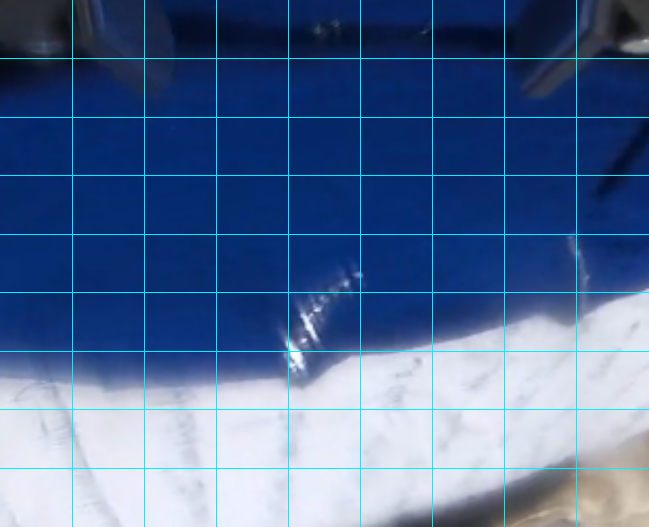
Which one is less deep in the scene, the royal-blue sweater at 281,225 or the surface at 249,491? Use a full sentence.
The nearer to the camera, of the royal-blue sweater at 281,225 and the surface at 249,491, is the royal-blue sweater at 281,225.
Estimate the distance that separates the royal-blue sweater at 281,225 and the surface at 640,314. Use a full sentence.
The 3D distance between the royal-blue sweater at 281,225 and the surface at 640,314 comes to 32.4 centimetres.
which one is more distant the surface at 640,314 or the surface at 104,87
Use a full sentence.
Comparing the surface at 104,87 and the surface at 640,314, the more distant object is the surface at 640,314.
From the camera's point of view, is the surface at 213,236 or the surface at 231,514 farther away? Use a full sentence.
Of the surface at 231,514 and the surface at 213,236, the one farther from the camera is the surface at 231,514.
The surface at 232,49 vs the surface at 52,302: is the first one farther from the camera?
No
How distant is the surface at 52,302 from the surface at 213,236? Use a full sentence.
The estimated distance from the surface at 52,302 to the surface at 213,236 is 6.4 centimetres.
